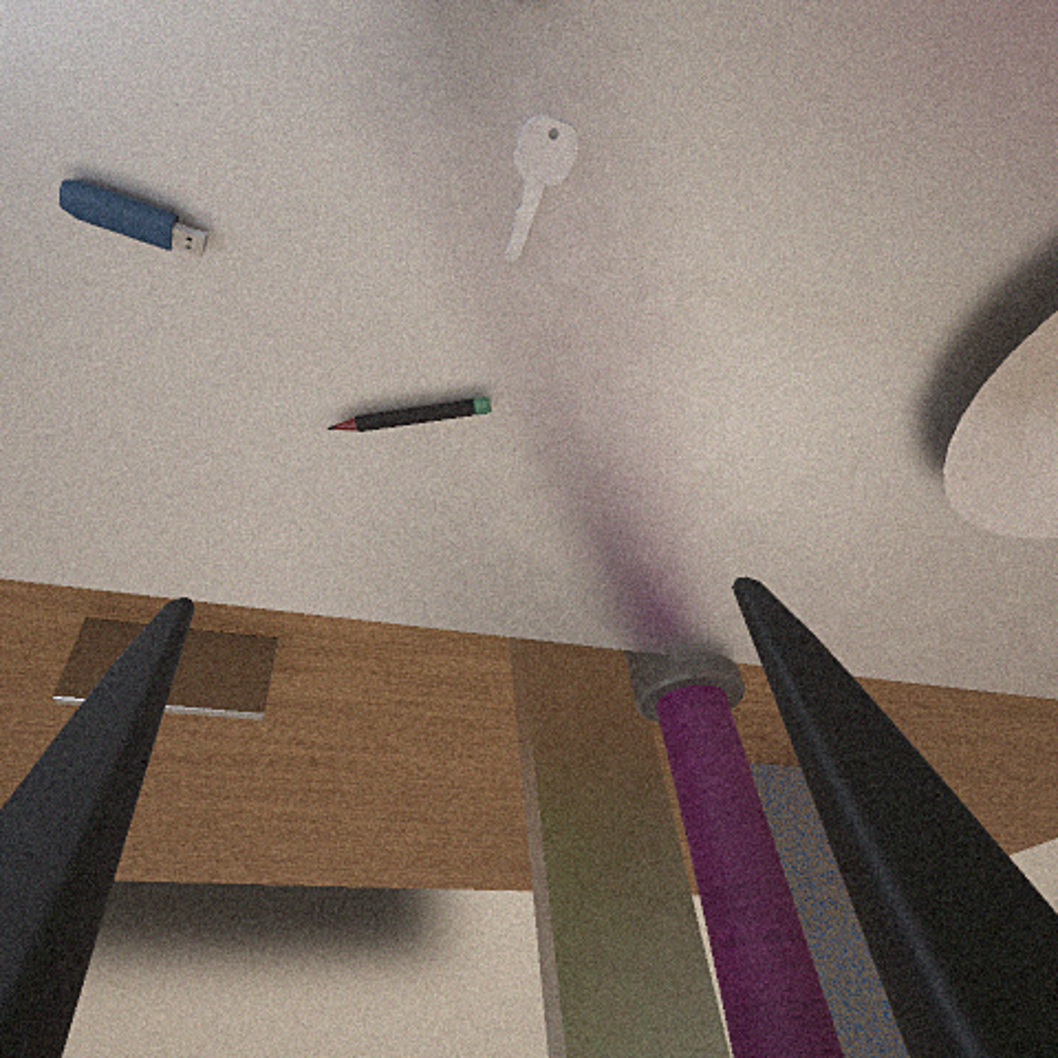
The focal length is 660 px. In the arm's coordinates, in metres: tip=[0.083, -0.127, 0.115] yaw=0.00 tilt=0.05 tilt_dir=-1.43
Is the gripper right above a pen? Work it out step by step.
Pen: at (417, 415)
Where the gripper would land: (445, 174)
Gap right in the image ≈ -0.019 m
Gap up in the image ≈ -0.112 m
Image right, in the arm's axes = (cos(yaw), sin(yaw)) = (cos(0.00), sin(0.00)) = (1.000, 0.000)
Image up, in the arm's axes = (-sin(yaw), cos(yaw)) = (0.000, 1.000)
Move = gap right × image right + gap up × image up = -0.019 × (1.000, 0.000) + (-0.112) × (0.000, 1.000) = (-0.019, -0.112) m
Target = tip + move = (0.083, -0.127) + (-0.019, -0.112) = (0.064, -0.239) m
Distance to move = √((-0.019)² + (-0.112)²) = 0.114 m
Lined up (within 0.02 m)? 0.114 ≥ 0.02, so no
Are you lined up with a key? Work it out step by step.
Key: at (541, 168)
Where the gripper would land: (445, 174)
Gap right in the image ≈ 0.037 m
Gap up in the image ≈ 0.002 m
Image right, in the arm's axes = (cos(yaw), sin(yaw)) = (cos(0.00), sin(0.00)) = (1.000, 0.000)
Image up, in the arm's axes = (-sin(yaw), cos(yaw)) = (0.000, 1.000)
Move = gap right × image right + gap up × image up = 0.037 × (1.000, 0.000) + 0.002 × (0.000, 1.000) = (0.037, 0.002) m
Target = tip + move = (0.083, -0.127) + (0.037, 0.002) = (0.120, -0.125) m
Distance to move = √(0.037² + 0.002²) = 0.037 m
Lined up (within 0.02 m)? 0.037 ≥ 0.02, so no
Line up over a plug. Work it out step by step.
Plug: at (128, 217)
Where the gripper would land: (445, 174)
Gap right in the image ≈ -0.123 m
Gap up in the image ≈ -0.008 m
Image right, in the arm's axes = (cos(yaw), sin(yaw)) = (cos(0.00), sin(0.00)) = (1.000, 0.000)
Image up, in the arm's axes = (-sin(yaw), cos(yaw)) = (0.000, 1.000)
Move = gap right × image right + gap up × image up = -0.123 × (1.000, 0.000) + (-0.008) × (0.000, 1.000) = (-0.123, -0.008) m
Target = tip + move = (0.083, -0.127) + (-0.123, -0.008) = (-0.040, -0.135) m
Distance to move = √((-0.123)² + (-0.008)²) = 0.123 m
Lined up before the move (within 0.02 m)? 0.123 ≥ 0.02, so no
